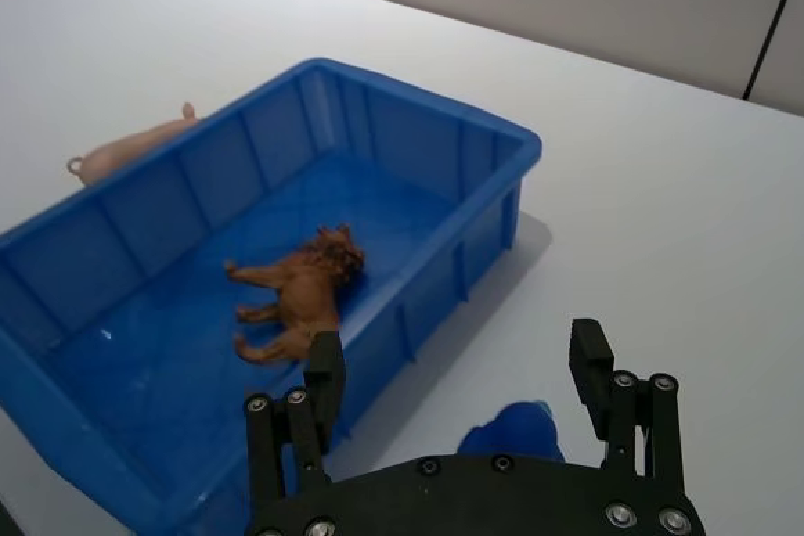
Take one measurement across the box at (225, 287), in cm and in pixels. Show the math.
True span ≈ 25.0 cm
Edge pixels: (43, 457), (433, 94)
Apparent span = √((433 − 43)² + (457 − 94)²) = 533 px
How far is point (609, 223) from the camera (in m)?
0.350
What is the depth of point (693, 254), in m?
0.328
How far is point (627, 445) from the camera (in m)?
0.136
